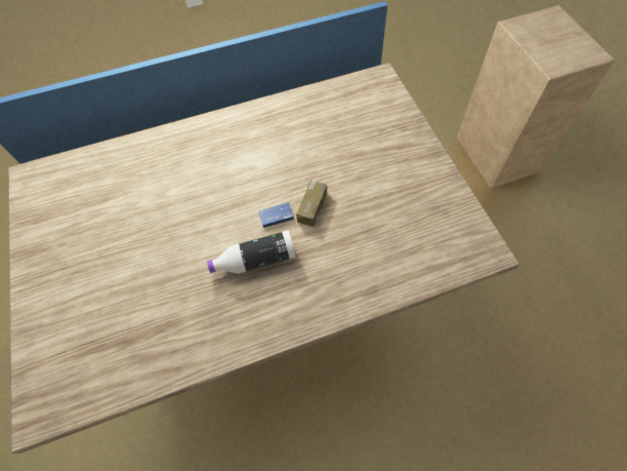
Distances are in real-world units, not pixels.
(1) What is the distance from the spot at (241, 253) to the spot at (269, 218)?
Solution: ~15 cm
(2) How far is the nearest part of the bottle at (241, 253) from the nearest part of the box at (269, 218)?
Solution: ~5 cm
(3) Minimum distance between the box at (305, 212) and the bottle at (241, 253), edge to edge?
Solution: ~5 cm
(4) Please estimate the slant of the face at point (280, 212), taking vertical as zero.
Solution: ~90 degrees
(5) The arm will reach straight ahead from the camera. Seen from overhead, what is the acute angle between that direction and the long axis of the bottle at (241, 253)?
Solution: ~78 degrees
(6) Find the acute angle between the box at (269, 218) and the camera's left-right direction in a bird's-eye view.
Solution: ~18 degrees
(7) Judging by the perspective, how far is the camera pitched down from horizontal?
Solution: ~62 degrees
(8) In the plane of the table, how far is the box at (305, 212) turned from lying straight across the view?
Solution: ~71 degrees
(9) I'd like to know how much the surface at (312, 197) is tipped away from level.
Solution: ~0 degrees
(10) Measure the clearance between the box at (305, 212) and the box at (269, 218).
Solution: ~1 cm
